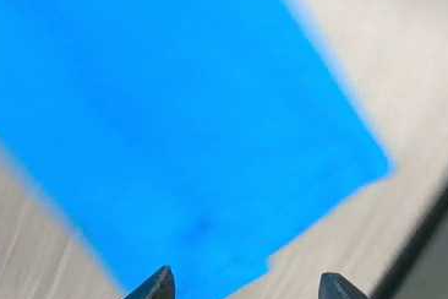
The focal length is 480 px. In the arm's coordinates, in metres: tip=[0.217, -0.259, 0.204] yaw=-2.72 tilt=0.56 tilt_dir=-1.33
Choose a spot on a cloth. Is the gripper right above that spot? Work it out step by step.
Cloth: pixel (135, 61)
Where the gripper would land: (220, 154)
Gap right in the image ≈ -0.053 m
Gap up in the image ≈ 0.060 m
Image right, in the arm's axes = (cos(yaw), sin(yaw)) = (cos(-2.72), sin(-2.72)) = (-0.912, -0.409)
Image up, in the arm's axes = (-sin(yaw), cos(yaw)) = (0.409, -0.912)
Move = gap right × image right + gap up × image up = -0.053 × (-0.912, -0.409) + 0.060 × (0.409, -0.912) = (0.073, -0.033) m
New position = tip + move = (0.217, -0.259) + (0.073, -0.033) = (0.290, -0.292) m
Length of the move = √(0.073² + (-0.033)²) = 0.080 m
Lined up (within 0.02 m)? 0.080 ≥ 0.02, so no
